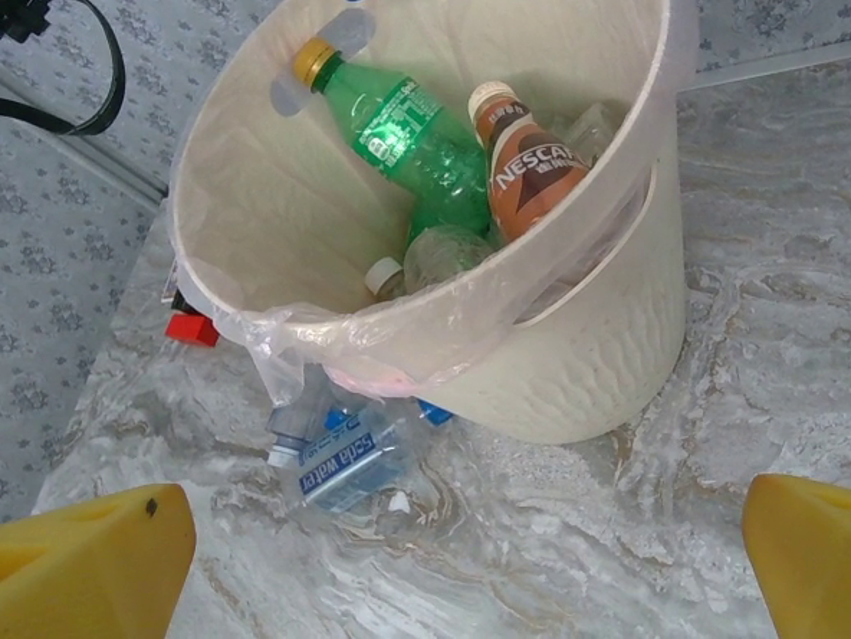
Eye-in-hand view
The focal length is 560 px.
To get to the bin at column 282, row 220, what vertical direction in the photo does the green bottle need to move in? down
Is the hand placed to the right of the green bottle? yes
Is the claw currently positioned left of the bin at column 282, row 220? no
